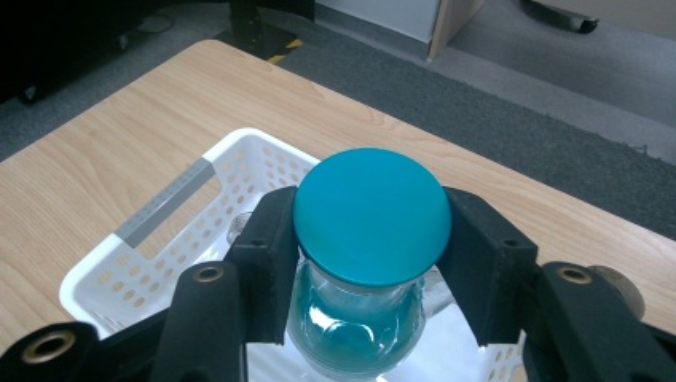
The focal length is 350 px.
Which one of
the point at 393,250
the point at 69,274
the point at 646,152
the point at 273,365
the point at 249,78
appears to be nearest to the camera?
the point at 393,250

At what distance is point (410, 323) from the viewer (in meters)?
0.125

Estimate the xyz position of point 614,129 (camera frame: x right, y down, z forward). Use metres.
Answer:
(1.012, -0.223, 1.255)

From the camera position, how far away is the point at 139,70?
1.426 metres

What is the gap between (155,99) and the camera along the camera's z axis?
41.8cm

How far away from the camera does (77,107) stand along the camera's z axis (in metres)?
1.299

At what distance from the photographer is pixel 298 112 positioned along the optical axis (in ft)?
1.334

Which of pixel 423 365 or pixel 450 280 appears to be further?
pixel 423 365

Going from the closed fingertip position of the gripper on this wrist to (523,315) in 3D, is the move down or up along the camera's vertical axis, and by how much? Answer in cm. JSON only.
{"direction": "down", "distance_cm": 1.9}

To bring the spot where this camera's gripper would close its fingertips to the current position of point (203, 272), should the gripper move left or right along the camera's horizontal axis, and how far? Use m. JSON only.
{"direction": "left", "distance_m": 0.035}

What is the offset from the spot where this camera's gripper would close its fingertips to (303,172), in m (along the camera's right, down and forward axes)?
(-0.036, -0.021, 0.165)

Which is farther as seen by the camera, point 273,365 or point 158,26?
point 158,26

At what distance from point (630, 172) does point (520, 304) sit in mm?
1422

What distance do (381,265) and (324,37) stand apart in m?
1.678

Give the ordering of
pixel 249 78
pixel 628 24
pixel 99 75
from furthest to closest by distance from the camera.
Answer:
pixel 99 75 > pixel 628 24 > pixel 249 78

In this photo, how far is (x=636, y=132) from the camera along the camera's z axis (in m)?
1.249

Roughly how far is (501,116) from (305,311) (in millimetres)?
1365

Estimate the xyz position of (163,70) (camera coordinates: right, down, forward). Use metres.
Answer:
(-0.228, -0.157, 0.451)

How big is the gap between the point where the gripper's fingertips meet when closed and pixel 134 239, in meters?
0.191

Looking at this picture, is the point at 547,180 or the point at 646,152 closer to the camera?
the point at 547,180

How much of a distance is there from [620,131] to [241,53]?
55.13 inches

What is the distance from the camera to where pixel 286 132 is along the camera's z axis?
0.387 meters

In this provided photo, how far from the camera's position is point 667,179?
1126mm

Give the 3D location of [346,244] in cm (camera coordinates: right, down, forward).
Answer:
(0.2, 1.3, 8.1)

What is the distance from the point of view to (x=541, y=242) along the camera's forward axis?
0.309 meters

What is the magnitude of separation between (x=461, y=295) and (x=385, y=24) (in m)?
1.656

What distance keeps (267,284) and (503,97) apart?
1492 millimetres
